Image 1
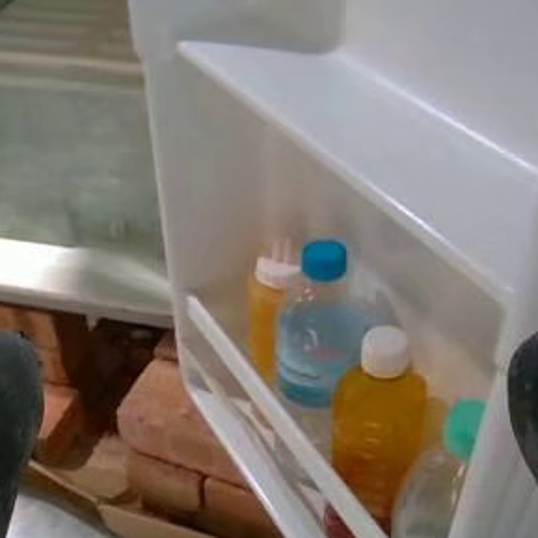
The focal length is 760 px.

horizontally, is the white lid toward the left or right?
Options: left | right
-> right
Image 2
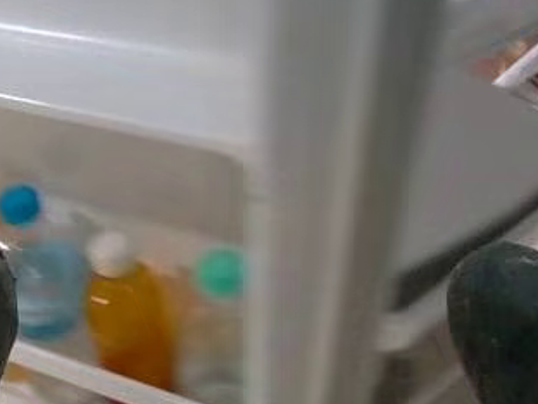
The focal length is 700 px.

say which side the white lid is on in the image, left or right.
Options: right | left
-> left
